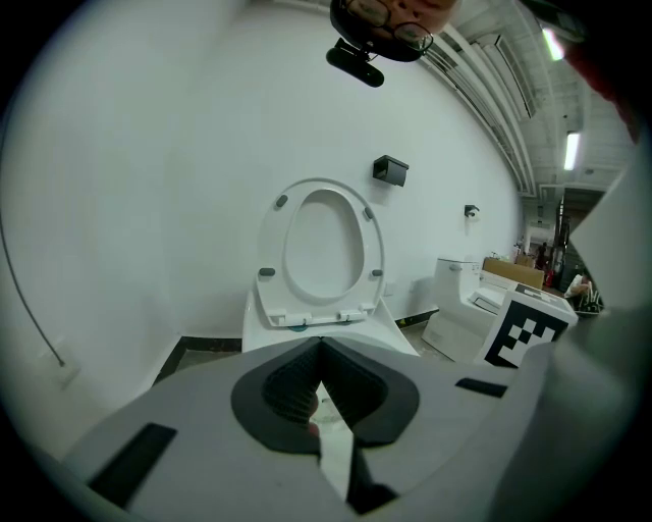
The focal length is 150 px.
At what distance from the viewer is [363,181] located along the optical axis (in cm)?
76.3

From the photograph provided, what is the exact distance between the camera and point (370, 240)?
45.4cm

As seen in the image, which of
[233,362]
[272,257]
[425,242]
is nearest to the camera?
[233,362]

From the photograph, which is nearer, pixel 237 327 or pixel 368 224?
pixel 368 224

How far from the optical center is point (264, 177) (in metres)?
0.616

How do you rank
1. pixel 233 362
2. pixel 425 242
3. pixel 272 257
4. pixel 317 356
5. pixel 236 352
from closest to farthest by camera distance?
pixel 233 362
pixel 317 356
pixel 272 257
pixel 236 352
pixel 425 242

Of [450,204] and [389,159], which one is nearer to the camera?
[389,159]

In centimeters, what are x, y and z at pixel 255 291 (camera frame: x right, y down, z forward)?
(-16.8, 7.4, 35.2)

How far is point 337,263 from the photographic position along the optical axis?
45.1 cm

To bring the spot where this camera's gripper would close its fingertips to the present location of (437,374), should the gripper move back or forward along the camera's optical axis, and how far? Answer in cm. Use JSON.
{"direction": "back", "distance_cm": 5.8}

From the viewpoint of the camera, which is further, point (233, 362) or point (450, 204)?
point (450, 204)

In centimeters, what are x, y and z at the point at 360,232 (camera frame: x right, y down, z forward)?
(10.5, -8.2, 44.1)

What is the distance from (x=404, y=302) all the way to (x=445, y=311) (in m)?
0.302

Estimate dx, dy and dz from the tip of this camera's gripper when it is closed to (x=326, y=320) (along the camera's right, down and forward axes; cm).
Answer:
(-0.2, 11.4, 30.3)

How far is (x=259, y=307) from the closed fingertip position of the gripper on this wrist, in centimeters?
30.4

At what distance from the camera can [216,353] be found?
0.667 meters

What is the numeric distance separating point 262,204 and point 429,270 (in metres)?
1.244

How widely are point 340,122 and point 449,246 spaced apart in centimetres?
127.8

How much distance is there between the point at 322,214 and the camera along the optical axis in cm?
43.8

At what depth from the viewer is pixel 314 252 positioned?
428 mm

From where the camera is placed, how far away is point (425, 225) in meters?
0.978

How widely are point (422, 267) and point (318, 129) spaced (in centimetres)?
112.3

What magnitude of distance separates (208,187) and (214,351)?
847mm

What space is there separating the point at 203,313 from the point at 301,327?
2.032 ft

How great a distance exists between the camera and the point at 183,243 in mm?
556

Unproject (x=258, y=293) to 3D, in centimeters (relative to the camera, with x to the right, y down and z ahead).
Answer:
(-16.0, 7.8, 35.1)

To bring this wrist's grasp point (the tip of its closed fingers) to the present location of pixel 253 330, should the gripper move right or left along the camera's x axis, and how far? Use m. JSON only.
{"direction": "left", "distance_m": 0.173}
